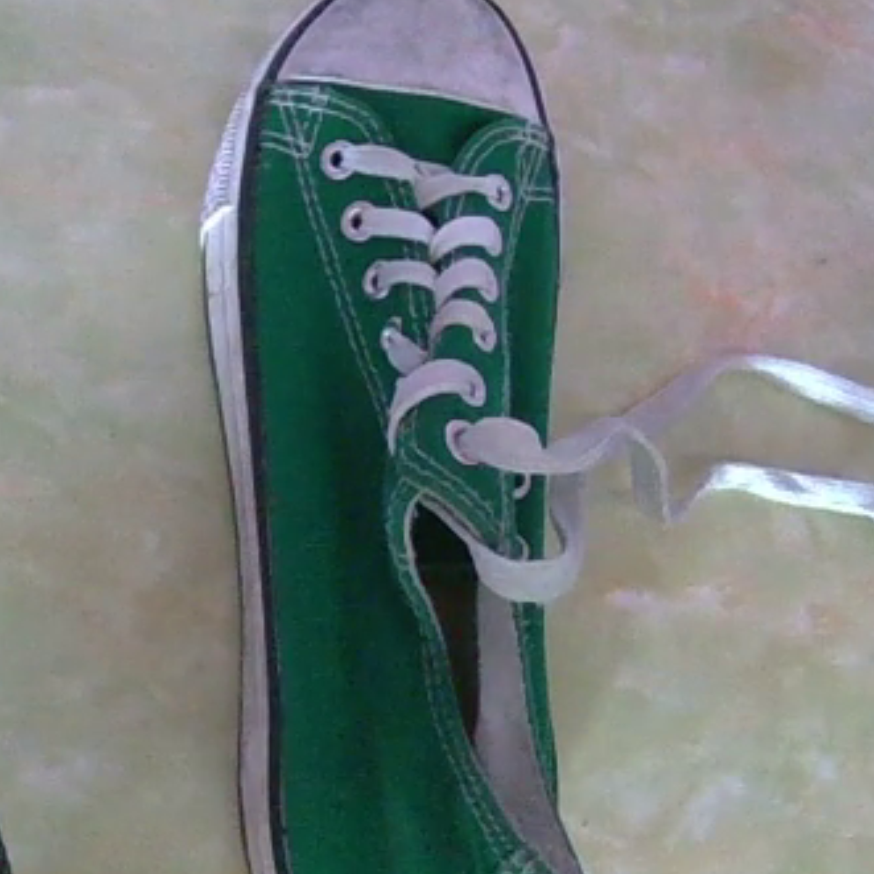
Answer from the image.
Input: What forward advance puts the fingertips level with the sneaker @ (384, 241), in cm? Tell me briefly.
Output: 17.5 cm ahead.
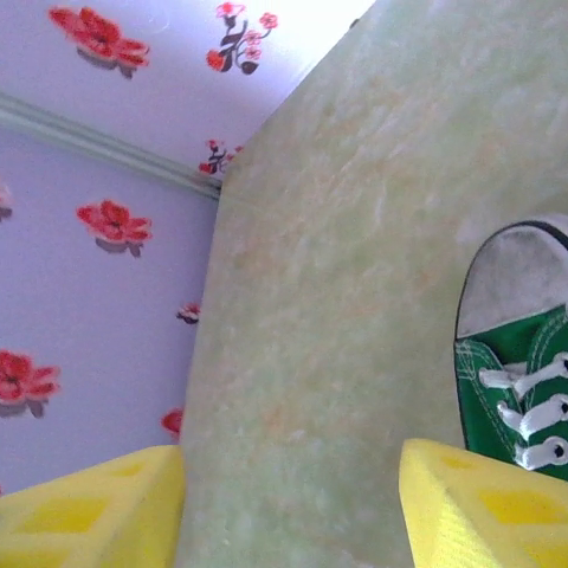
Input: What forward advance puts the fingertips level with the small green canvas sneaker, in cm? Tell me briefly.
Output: 8.8 cm ahead.
